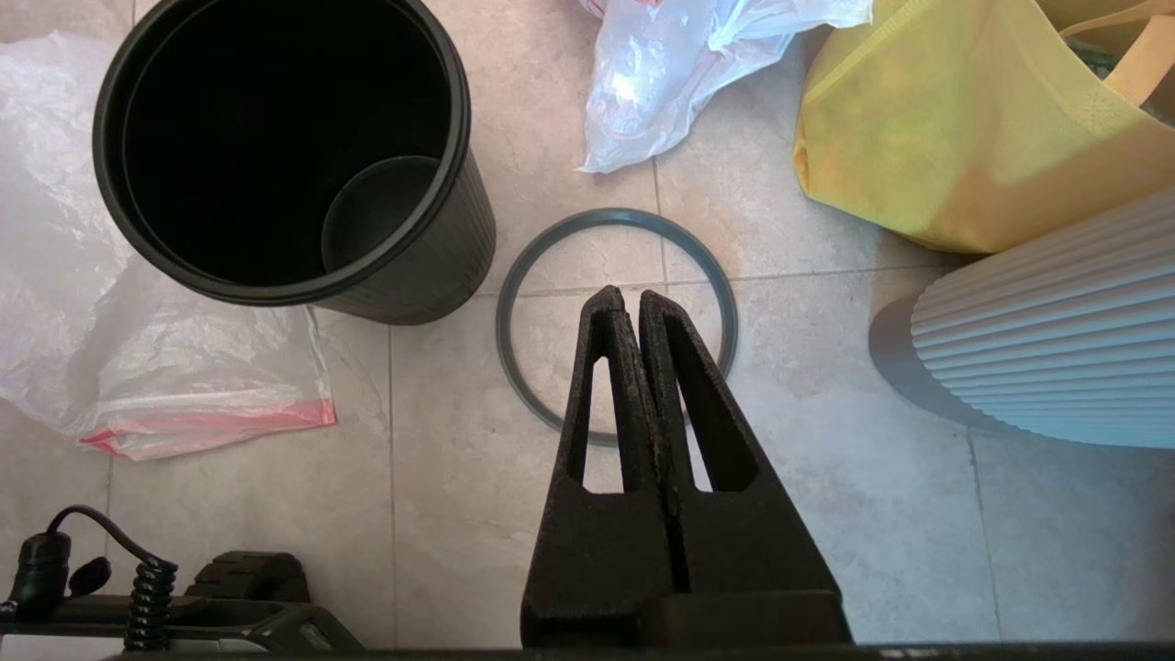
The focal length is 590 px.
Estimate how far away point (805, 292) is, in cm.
63.6
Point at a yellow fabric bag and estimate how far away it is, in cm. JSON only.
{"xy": [973, 143], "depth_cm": 45.8}
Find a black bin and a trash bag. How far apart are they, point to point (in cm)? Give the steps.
Black bin: pixel (291, 186), depth ≈ 58.5 cm
Trash bag: pixel (161, 373), depth ≈ 57.5 cm
Gap across the image ≈ 22.7 cm
Depth gap = 58.5 - 57.5 = 1.0 cm
Total distance = √(gap across the image² + depth gap²) = √(22.7² + 1.0²) = 22.7 cm
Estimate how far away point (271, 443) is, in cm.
62.6
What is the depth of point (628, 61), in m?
0.58
